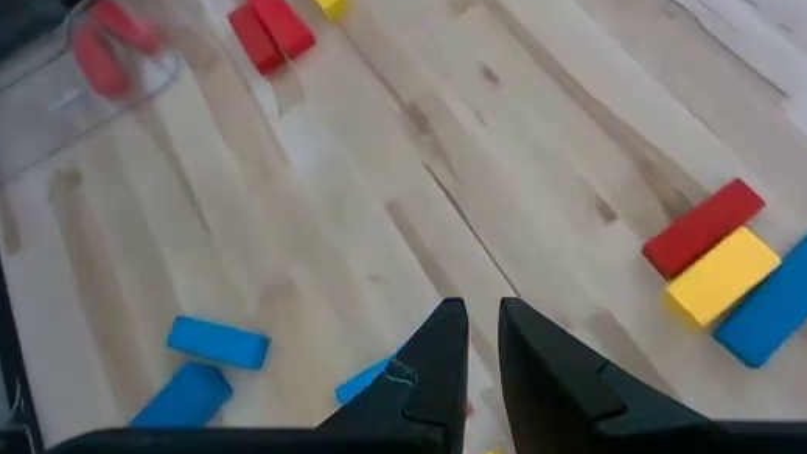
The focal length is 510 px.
which direction does the red block at (731, 207) have to move sideways to be centered in the pic?
A: left
B: right
Answer: A: left
Consider the red block at (731, 207). Is the blue rectangular block at (226, 344) to its right or its left in the image?
A: left
B: right
Answer: A: left
In camera-relative terms, what left/right, up/down and forward/back movement carries the yellow block at (737, 263) to the position of the blue rectangular block at (226, 344)?
A: right: 32.6 cm; down: 6.2 cm; forward: 7.1 cm
B: right: 32.6 cm; up: 6.2 cm; forward: 7.1 cm
C: left: 32.6 cm; up: 6.2 cm; forward: 7.1 cm
D: left: 32.6 cm; down: 6.2 cm; forward: 7.1 cm
Answer: D: left: 32.6 cm; down: 6.2 cm; forward: 7.1 cm
Considering only the image's vertical axis, to reach the red block at (731, 207), which way does the blue rectangular block at (226, 344) need to move?
A: up
B: down
Answer: A: up
